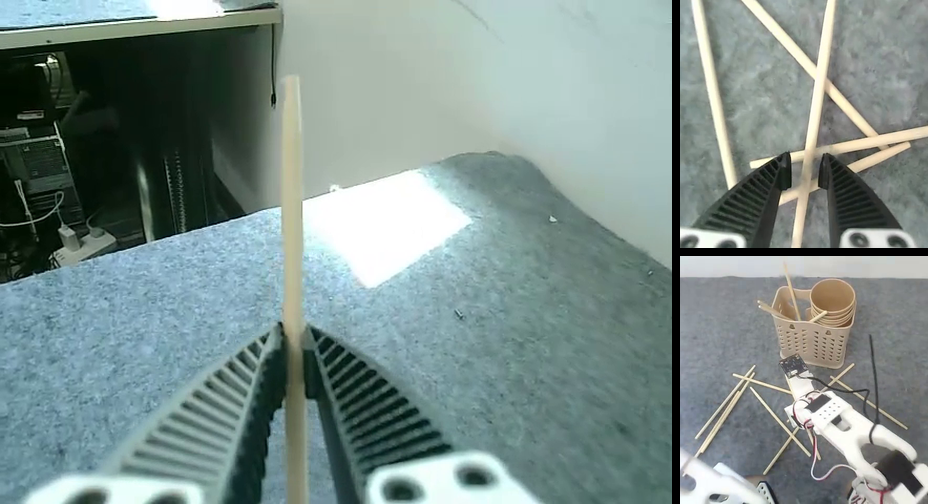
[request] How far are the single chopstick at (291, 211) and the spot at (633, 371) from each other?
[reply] It comes to 0.336 metres.
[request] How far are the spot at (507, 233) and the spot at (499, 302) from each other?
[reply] It comes to 0.084 metres.
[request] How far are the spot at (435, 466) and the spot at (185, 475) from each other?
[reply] It comes to 0.041 metres.
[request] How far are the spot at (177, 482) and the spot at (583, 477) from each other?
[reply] It comes to 0.304 metres.
